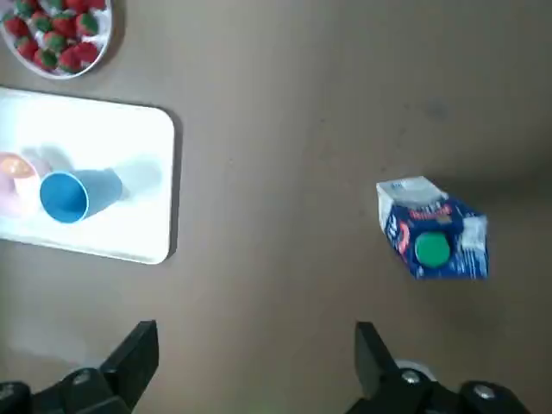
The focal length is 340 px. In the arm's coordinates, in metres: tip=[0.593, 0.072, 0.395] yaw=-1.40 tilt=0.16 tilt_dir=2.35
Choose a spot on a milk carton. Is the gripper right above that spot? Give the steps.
Milk carton: at (433, 241)
Going straight down, the gripper lands at: (304, 192)
Error right in the picture ≈ 0.140 m
Error up in the picture ≈ -0.018 m
Picture right, in the arm's axes = (cos(yaw), sin(yaw)) = (cos(-1.40), sin(-1.40)) = (0.170, -0.985)
Picture up, in the arm's axes = (-sin(yaw), cos(yaw)) = (0.985, 0.170)
Move = error right * picture right + error up * picture up = 0.140 * (0.170, -0.985) + (-0.018) * (0.985, 0.170) = (0.006, -0.141) m
Target = tip + move = (0.593, 0.072) + (0.006, -0.141) = (0.599, -0.069) m
Length of the move = sqrt(0.006^2 + (-0.141)^2) = 0.141 m
Lined up (within 0.02 m)? 0.141 >= 0.02, so no
